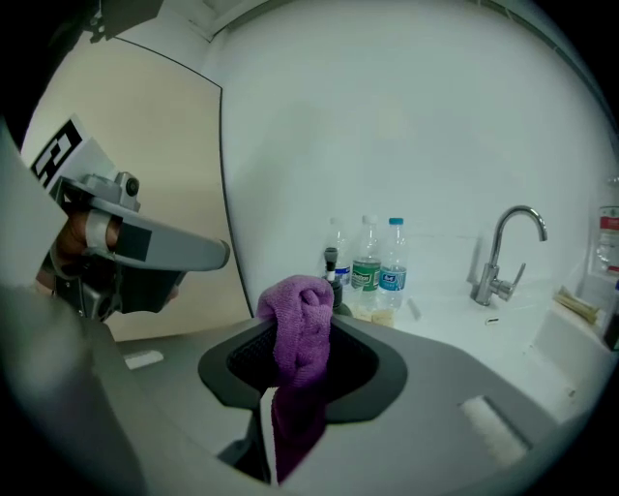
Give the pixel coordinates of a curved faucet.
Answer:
(487, 277)

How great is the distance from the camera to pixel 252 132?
0.465 metres

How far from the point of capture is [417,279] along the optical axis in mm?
358

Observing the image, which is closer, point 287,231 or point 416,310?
point 416,310

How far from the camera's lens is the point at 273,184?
47.0 cm

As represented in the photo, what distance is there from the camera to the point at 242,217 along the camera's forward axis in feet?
1.759

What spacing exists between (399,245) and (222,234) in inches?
22.93

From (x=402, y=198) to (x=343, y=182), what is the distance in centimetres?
16.8

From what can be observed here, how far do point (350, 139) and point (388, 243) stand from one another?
312mm

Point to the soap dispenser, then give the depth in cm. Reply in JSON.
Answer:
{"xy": [331, 263], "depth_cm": 14.6}

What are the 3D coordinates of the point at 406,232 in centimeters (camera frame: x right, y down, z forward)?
(26.5, -3.4, 35.4)

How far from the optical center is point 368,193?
0.374 metres

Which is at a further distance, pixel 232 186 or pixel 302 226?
pixel 232 186

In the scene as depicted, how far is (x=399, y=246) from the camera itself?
0.300 m

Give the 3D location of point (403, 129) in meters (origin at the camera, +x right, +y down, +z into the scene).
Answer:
(0.265, -0.326, 0.303)

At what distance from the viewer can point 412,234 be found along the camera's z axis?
0.349 metres

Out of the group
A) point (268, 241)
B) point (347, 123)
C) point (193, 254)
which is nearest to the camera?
point (193, 254)

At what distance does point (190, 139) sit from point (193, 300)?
593mm

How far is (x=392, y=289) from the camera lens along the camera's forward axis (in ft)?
0.987
